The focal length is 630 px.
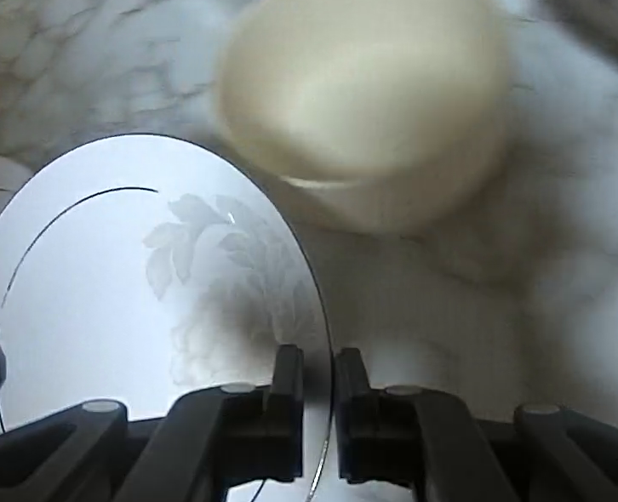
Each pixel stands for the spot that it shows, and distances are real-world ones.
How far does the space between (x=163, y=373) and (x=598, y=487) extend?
5.12 inches

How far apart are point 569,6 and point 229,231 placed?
0.210 m

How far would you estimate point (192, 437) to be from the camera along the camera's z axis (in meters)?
0.085

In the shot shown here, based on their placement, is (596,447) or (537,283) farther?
(537,283)

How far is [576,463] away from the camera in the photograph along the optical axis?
73 mm

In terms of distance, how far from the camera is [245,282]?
6.28 inches

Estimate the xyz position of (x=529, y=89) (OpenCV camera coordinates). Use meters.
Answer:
(0.096, -0.069, 0.258)

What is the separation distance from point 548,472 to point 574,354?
15.0 cm

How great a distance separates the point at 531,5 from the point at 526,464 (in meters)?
0.254

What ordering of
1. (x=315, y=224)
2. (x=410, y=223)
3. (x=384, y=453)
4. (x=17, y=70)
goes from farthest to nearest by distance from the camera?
1. (x=17, y=70)
2. (x=315, y=224)
3. (x=410, y=223)
4. (x=384, y=453)

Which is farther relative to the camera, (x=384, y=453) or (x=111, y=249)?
(x=111, y=249)

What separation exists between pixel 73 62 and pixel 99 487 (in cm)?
35.5

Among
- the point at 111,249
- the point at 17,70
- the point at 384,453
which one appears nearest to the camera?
the point at 384,453

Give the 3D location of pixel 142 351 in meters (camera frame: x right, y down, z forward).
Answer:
(-0.048, 0.029, 0.177)

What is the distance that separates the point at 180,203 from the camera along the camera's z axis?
0.172 meters

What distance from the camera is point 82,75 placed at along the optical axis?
0.363 m

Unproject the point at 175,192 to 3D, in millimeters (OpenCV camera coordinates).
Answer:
(-37, -16, 173)

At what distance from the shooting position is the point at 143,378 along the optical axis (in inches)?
6.91

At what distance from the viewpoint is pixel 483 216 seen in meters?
0.243

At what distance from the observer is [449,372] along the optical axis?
0.736 feet

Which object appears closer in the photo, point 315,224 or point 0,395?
point 0,395

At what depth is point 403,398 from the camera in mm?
101

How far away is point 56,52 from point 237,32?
0.200m
